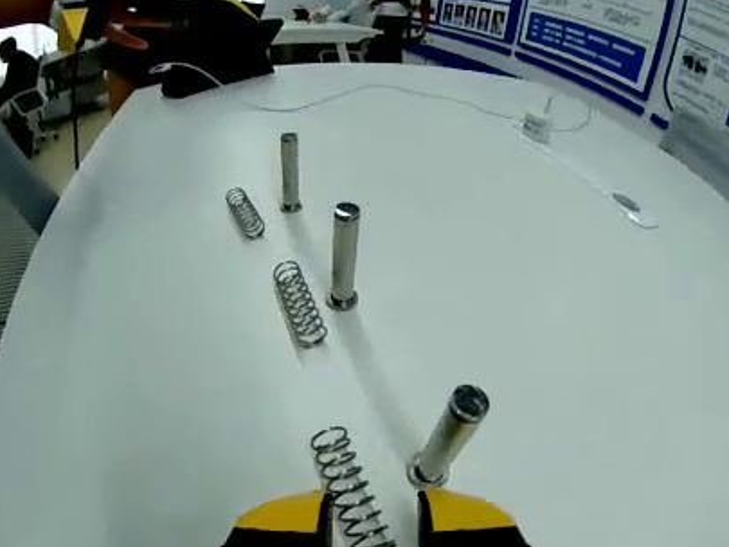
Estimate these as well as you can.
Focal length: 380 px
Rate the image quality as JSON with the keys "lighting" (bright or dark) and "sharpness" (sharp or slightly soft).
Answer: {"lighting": "bright", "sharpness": "slightly soft"}
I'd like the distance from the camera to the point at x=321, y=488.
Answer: About 5.0 in
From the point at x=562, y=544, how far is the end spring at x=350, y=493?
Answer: About 3.6 in
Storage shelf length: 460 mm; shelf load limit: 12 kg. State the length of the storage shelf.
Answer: 460 mm
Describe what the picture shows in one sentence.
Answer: A gripper with yellow and black fingers is at a coil spring on a white table, where two more springs and three upright metal pins are set out.
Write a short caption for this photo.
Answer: Springs and metal pins on a white table
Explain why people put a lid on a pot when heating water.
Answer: A lid keeps heat and steam in, so the water boils faster and uses less energy.
